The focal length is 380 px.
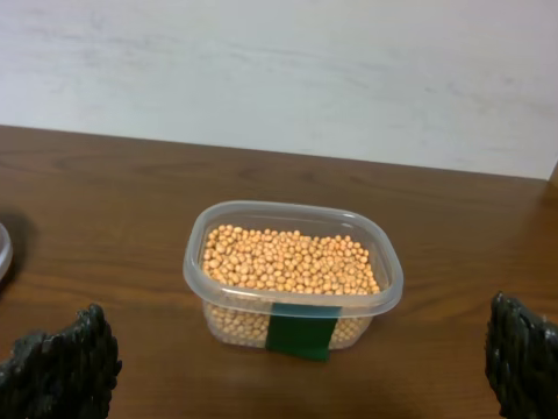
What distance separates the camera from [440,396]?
275 millimetres

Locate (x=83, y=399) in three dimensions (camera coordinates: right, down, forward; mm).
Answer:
(-44, 42, 85)

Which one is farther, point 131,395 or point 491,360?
point 131,395

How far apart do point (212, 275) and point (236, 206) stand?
7.6 cm

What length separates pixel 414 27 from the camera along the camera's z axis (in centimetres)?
53.5

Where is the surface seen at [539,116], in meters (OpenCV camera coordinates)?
(0.439, -0.155, 0.614)

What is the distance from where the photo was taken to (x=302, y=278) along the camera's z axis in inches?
11.33

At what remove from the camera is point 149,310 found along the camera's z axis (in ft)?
1.031

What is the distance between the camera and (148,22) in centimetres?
51.6

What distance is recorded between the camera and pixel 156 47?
0.532 metres

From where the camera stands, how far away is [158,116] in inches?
22.91

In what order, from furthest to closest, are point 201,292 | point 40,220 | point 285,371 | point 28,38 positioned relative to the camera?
1. point 28,38
2. point 40,220
3. point 285,371
4. point 201,292

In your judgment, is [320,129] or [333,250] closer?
[333,250]

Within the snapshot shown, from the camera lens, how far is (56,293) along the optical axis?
0.318 meters

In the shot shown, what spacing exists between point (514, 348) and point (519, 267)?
41.1cm

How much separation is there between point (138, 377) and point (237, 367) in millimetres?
68

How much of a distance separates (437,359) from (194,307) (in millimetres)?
206

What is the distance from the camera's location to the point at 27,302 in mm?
308

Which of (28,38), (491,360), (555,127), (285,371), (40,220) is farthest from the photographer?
(555,127)

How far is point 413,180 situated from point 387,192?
0.072 m

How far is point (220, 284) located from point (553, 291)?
368 mm

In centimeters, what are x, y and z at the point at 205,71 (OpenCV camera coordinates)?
(-10.7, -20.1, 55.1)

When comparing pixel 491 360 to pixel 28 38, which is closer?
pixel 491 360
